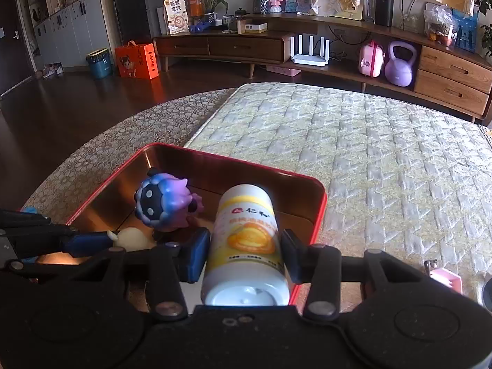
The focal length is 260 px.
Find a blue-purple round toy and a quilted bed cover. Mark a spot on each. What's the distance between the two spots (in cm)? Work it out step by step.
Blue-purple round toy: pixel (165, 203), depth ≈ 20.4 cm
Quilted bed cover: pixel (418, 183), depth ≈ 26.8 cm
Difference across the image ≈ 27.8 cm
Depth difference = 26.8 − 20.4 = 6.4 cm
Total distance = √(difference across the image² + depth difference²) = √(27.8² + 6.4²) = 28.5 cm
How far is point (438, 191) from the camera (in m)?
0.254
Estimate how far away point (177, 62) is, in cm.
214.9
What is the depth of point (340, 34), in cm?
153.4
